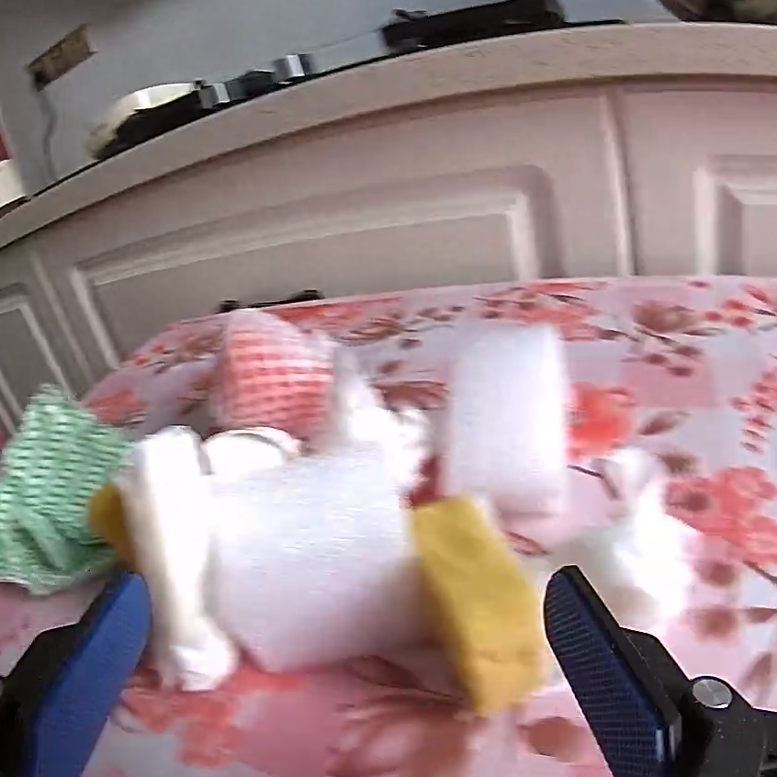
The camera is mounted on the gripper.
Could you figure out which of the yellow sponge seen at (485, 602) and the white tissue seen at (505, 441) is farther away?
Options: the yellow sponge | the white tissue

the white tissue

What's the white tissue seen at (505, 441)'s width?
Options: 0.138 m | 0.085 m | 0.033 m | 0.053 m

0.053 m

